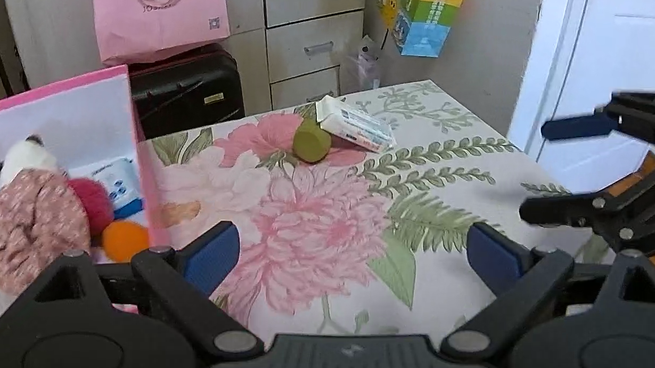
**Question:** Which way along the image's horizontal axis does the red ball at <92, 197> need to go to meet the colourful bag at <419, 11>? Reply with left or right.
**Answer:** right

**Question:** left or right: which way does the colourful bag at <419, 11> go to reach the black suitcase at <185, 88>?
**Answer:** left

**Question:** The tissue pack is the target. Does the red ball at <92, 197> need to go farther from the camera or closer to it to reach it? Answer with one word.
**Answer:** farther

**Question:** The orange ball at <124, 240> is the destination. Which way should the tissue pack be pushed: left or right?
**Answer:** left

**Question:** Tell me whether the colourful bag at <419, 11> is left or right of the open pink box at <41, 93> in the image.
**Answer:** right

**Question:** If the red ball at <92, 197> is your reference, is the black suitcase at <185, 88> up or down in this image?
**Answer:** up

